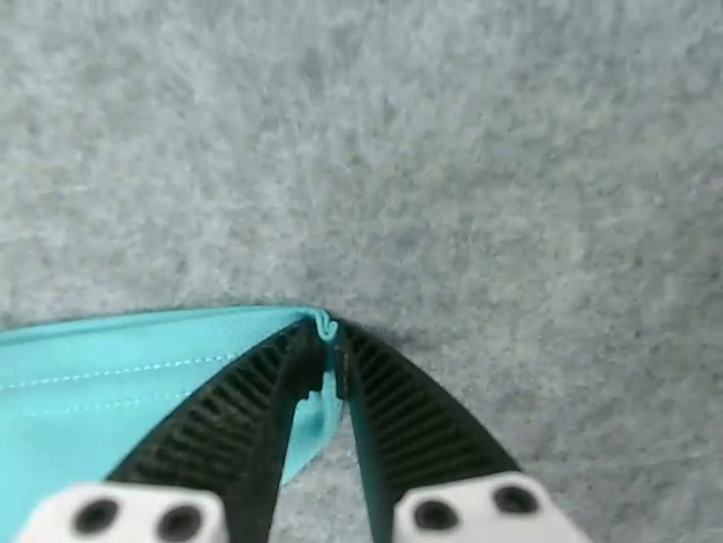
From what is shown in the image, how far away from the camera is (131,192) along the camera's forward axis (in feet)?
0.358

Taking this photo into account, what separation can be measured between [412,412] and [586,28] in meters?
0.078

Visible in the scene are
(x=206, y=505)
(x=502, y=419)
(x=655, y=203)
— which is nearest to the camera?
(x=206, y=505)

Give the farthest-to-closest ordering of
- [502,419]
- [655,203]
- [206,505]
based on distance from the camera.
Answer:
[502,419] > [655,203] > [206,505]

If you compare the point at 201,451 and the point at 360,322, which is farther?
the point at 360,322

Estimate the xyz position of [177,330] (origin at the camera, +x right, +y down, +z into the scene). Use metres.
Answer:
(-0.041, 0.015, 0.119)

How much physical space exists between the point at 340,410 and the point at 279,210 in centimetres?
5.1

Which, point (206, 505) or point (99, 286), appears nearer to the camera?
point (206, 505)

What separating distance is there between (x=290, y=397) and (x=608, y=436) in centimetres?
8.1

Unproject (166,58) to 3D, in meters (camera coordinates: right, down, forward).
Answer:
(-0.036, -0.040, 0.099)

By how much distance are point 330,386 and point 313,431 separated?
0.043 ft

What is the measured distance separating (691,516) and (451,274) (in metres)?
0.098

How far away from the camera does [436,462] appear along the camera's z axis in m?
0.086

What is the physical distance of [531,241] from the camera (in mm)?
111

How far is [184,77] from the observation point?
10.1 cm

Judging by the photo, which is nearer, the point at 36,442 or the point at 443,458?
the point at 443,458

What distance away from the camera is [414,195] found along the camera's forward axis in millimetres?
108

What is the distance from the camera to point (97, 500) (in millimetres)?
74

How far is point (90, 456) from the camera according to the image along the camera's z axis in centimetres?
12.9

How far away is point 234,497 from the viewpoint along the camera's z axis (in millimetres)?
79

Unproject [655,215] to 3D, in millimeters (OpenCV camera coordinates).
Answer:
(63, -10, 108)

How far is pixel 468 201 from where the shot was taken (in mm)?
108

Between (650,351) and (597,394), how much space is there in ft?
0.052
